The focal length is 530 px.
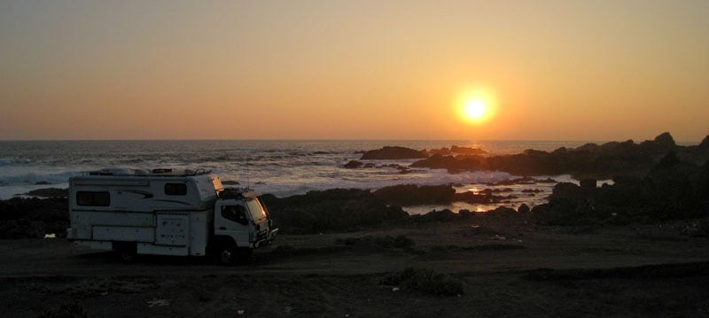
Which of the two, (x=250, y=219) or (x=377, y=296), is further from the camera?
(x=250, y=219)

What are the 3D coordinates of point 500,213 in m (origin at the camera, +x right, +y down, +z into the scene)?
(6.82, 2.53, 24.64)

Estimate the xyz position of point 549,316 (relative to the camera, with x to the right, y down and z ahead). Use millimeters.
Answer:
(3586, 2895, 9664)

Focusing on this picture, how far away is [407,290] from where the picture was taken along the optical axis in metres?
11.2

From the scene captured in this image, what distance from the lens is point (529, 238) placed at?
17672 millimetres

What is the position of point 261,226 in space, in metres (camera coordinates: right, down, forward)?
(-2.48, 1.80, 14.09)

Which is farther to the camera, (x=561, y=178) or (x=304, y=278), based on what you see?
(x=561, y=178)

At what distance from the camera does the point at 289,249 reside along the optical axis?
15.6m

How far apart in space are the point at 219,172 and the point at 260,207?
4473 cm

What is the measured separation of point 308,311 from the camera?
1010 cm

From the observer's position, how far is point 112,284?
11.5 m

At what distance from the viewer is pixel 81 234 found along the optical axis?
14.1 meters

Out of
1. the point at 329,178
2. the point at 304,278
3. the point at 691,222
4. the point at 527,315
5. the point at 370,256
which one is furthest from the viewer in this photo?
the point at 329,178

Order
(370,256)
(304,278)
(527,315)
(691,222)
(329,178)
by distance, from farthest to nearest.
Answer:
1. (329,178)
2. (691,222)
3. (370,256)
4. (304,278)
5. (527,315)

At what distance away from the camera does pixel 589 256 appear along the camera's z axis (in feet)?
47.4

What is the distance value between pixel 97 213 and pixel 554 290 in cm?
1149

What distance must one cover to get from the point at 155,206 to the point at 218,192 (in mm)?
1677

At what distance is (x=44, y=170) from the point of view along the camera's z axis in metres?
57.2

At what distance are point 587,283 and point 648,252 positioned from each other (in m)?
4.48

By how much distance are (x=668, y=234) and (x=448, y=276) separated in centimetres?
1086

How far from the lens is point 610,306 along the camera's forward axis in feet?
33.6

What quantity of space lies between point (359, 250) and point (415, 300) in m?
5.20

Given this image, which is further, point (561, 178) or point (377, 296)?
point (561, 178)
